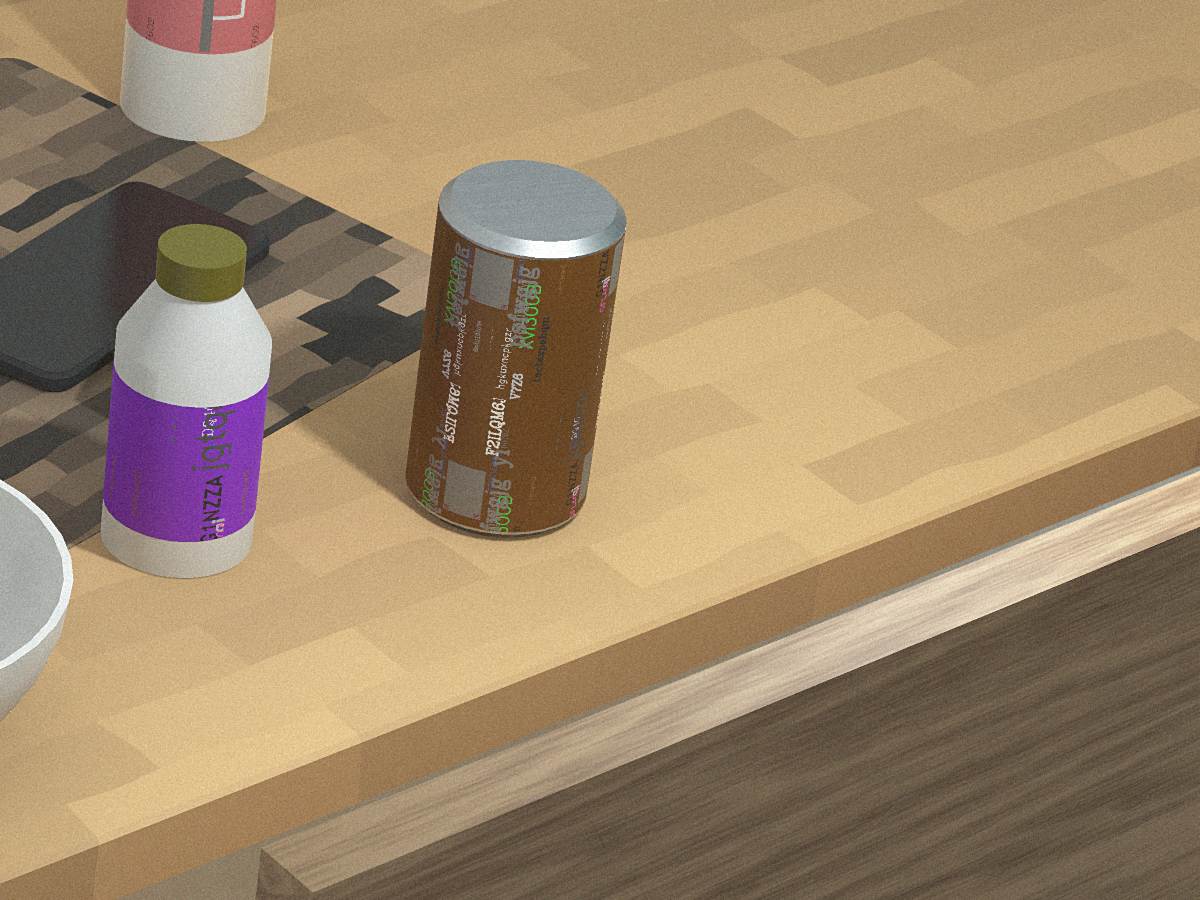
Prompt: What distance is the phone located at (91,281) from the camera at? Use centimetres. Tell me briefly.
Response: It's about 169 cm away.

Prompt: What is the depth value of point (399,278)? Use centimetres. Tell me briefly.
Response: Somewhere near 174 cm.

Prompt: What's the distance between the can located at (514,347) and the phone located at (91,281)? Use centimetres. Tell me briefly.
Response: It's about 22 cm.

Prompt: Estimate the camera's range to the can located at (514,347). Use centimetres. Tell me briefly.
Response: The camera is 155 cm from the can located at (514,347).

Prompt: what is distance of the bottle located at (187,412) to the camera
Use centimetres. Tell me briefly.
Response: 151 cm from the camera.

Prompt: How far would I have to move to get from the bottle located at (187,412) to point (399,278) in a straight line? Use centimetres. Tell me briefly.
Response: About 24 cm.

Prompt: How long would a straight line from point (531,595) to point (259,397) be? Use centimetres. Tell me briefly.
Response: Straight line: 12 cm.

